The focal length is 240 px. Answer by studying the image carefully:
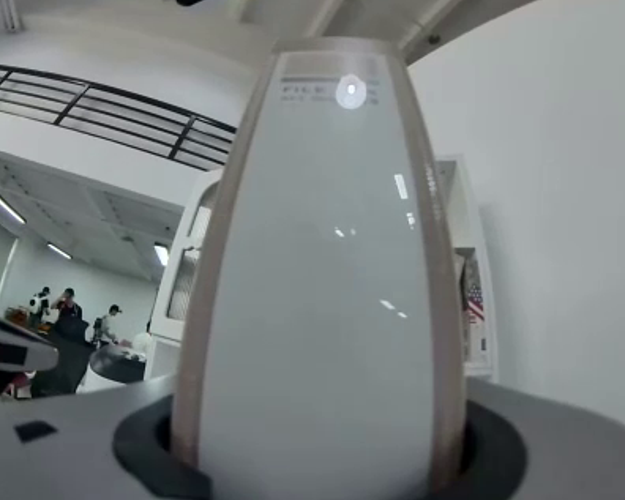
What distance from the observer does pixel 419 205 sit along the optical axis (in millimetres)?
69

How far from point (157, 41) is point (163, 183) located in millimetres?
2549

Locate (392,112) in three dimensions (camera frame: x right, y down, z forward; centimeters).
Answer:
(3.1, -5.4, 8.3)

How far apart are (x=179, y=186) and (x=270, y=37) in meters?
3.51

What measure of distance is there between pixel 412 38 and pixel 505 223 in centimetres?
495.0

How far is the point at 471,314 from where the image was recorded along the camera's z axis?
0.51 m

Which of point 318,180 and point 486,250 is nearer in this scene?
point 318,180

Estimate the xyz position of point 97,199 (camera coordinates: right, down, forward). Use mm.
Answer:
(-2562, -580, 2240)

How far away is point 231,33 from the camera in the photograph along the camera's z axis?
9.821 ft

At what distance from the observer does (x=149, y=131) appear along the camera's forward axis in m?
2.21

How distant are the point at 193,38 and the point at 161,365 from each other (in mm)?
4345

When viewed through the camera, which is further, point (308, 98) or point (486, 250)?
point (486, 250)

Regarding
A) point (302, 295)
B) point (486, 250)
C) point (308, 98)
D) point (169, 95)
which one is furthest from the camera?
point (169, 95)

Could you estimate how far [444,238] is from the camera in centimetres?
6.5

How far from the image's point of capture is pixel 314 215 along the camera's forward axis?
0.07 m

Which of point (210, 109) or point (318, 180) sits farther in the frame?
point (210, 109)

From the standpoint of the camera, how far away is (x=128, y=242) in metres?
2.85

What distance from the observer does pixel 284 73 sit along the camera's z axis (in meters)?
0.09

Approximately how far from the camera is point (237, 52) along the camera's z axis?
10.077ft

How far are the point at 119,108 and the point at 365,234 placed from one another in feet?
11.25

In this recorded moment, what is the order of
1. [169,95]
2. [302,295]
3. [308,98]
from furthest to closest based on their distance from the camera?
[169,95], [308,98], [302,295]

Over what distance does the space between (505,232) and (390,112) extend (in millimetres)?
680

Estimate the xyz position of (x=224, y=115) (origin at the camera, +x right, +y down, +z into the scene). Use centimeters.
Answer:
(-120.0, -181.9, 287.4)
